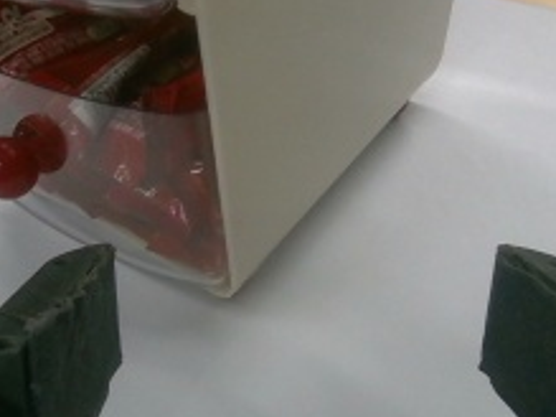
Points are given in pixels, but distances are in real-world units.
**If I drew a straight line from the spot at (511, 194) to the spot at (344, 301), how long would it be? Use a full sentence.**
A straight line from the spot at (511, 194) to the spot at (344, 301) would be 3 inches long.

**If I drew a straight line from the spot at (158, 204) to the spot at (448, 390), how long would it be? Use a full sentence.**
A straight line from the spot at (158, 204) to the spot at (448, 390) would be 4 inches long.

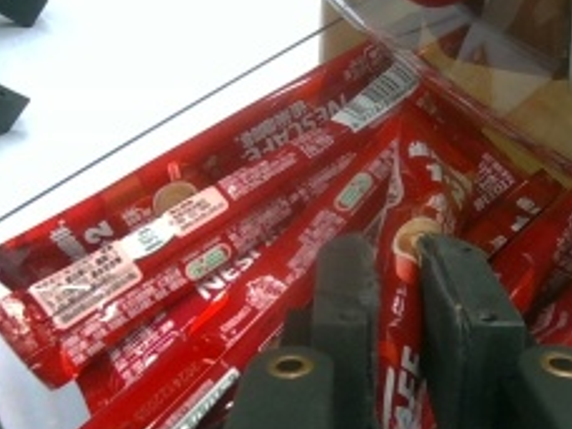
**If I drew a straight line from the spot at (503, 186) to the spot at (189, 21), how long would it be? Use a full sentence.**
A straight line from the spot at (503, 186) to the spot at (189, 21) would be 9 inches long.

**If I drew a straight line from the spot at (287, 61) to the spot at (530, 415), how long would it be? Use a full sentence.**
A straight line from the spot at (287, 61) to the spot at (530, 415) would be 10 inches long.

